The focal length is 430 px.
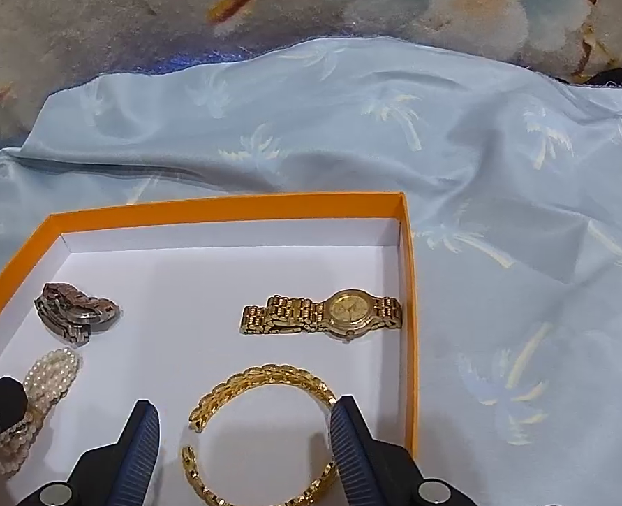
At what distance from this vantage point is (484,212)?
213 mm

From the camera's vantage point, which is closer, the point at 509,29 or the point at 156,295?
the point at 156,295

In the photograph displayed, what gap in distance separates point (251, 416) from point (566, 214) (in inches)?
6.87

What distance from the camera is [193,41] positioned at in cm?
32.1

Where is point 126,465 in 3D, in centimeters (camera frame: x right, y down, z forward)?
(-4.0, 4.6, 8.0)

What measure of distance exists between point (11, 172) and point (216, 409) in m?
0.318

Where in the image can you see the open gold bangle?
(260,450)

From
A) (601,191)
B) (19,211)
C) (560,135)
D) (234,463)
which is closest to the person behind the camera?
(234,463)

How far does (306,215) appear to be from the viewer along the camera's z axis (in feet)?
0.687

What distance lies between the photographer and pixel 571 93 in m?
0.266

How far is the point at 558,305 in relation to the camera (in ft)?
0.537

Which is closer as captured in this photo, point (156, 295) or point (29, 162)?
point (156, 295)

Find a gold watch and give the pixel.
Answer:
(326, 314)

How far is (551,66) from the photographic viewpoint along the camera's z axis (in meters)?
0.311

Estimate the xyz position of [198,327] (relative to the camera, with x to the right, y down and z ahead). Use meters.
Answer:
(-0.050, 0.033, 0.186)

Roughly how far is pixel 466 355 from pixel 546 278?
0.057m

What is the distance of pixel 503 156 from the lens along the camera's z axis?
0.217 m

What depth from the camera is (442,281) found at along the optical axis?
19.2cm

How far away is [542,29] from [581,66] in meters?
0.058
